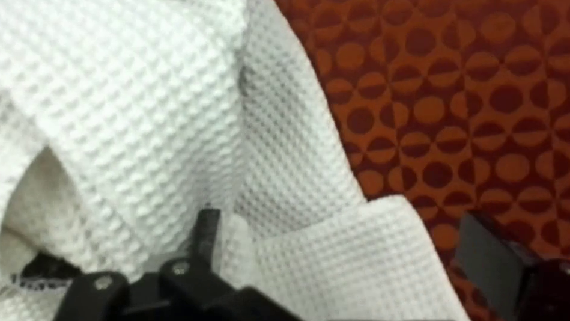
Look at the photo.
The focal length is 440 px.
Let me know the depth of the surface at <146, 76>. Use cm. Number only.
12.6
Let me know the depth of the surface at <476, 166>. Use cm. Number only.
20.0
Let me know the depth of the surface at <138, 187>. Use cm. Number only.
12.8
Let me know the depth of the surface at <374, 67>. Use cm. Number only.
20.1
